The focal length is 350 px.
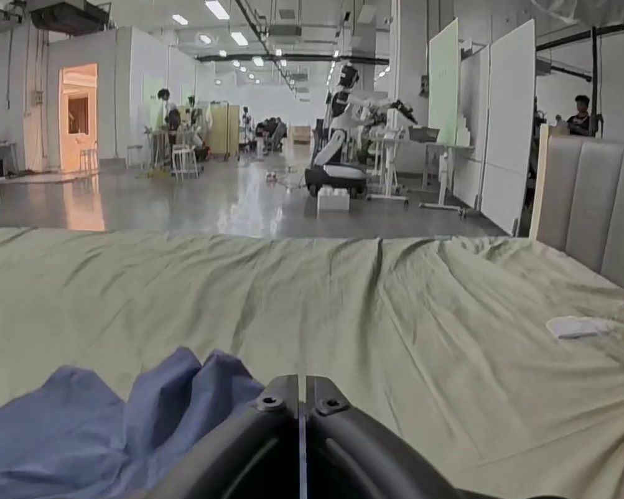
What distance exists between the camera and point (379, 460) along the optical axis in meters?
0.068

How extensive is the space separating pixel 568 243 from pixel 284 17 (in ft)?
26.003

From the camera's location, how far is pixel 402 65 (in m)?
5.296

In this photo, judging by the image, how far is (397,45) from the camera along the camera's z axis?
521.5 cm

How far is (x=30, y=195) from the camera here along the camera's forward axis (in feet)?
13.567

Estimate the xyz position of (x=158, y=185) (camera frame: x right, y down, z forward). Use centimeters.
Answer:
(-228.1, -93.9, 486.5)

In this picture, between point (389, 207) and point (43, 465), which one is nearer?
point (43, 465)

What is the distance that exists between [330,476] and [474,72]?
4.160 m

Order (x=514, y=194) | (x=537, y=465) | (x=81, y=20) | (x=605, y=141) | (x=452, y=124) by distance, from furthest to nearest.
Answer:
(x=81, y=20) → (x=452, y=124) → (x=514, y=194) → (x=605, y=141) → (x=537, y=465)

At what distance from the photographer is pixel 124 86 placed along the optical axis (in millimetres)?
5832

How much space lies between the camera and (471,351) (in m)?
0.486

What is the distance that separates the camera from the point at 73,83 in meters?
5.800

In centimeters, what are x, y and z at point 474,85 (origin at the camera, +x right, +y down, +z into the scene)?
(178.9, -176.5, 332.9)

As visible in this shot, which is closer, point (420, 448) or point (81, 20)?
point (420, 448)

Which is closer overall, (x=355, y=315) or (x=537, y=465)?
(x=537, y=465)

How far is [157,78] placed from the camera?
655.9cm

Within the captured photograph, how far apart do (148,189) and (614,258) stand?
5.034 m

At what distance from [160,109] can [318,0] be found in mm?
4206

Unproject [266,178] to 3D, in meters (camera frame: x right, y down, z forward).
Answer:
(-0.699, -1.094, 5.331)

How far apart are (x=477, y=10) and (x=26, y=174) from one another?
9.853 meters

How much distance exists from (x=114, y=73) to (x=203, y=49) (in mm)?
2069

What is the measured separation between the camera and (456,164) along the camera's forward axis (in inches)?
157.67

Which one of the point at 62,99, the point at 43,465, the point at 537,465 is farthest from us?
the point at 62,99
